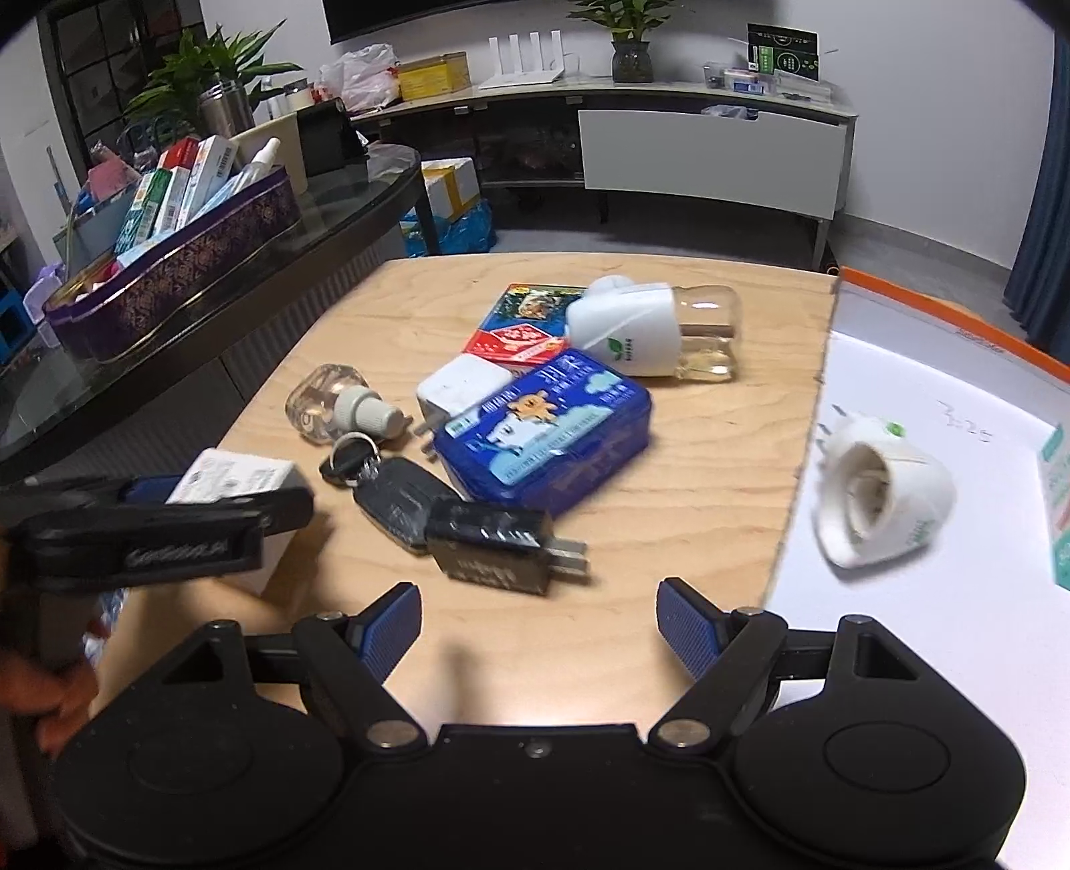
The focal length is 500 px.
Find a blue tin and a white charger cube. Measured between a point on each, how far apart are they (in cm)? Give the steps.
Blue tin: pixel (544, 442), depth ≈ 20.0 cm
White charger cube: pixel (217, 475), depth ≈ 20.1 cm
Gap in the image plane ≈ 15.5 cm
Depth gap = 20.1 − 20.0 = 0.1 cm
Straight-line distance = √(gap in the image plane² + depth gap²) = √(15.5² + 0.1²) = 15.5 cm
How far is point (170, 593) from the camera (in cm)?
20.6
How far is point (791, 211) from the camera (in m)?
0.892
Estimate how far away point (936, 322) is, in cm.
22.9
